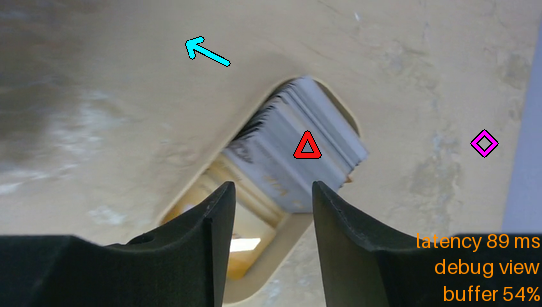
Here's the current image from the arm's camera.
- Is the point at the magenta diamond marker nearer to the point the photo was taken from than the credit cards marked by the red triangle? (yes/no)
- no
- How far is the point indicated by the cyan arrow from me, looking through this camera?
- approx. 0.218 meters
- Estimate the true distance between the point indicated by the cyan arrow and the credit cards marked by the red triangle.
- approx. 0.123 meters
